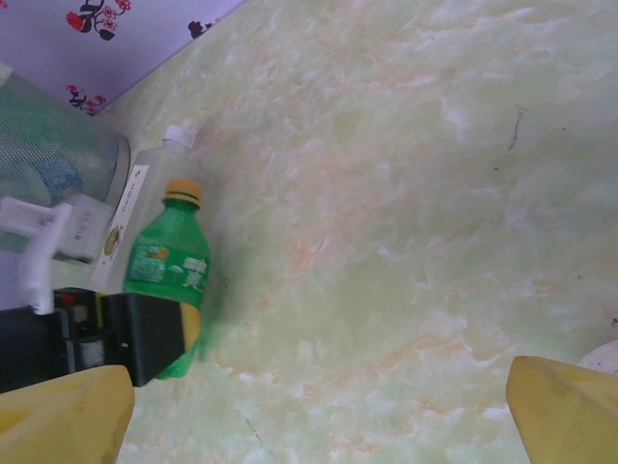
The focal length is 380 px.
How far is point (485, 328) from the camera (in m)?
0.20
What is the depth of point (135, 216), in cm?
35.7
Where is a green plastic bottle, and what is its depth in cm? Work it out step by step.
Pixel: (168, 266)
Opposite edges: (127, 271), (205, 284)
Size in the image = √((205 − 127)² + (284 − 271)²) = 79 px
Actual size ≈ 6.1 cm
Depth = focal length × actual size / size in the image = 380 × 6.1 / 79 = 29.3 cm
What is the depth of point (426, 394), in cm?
20.6
